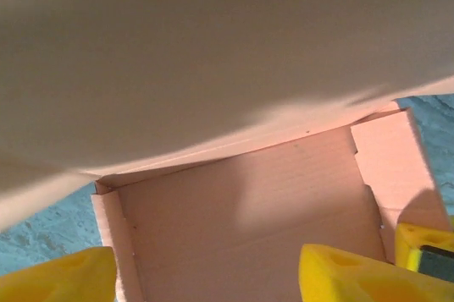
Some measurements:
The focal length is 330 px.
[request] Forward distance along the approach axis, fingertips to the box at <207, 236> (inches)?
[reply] 2.8
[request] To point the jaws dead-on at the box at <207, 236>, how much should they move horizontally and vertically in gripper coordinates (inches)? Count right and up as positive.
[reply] 0.1, -2.1
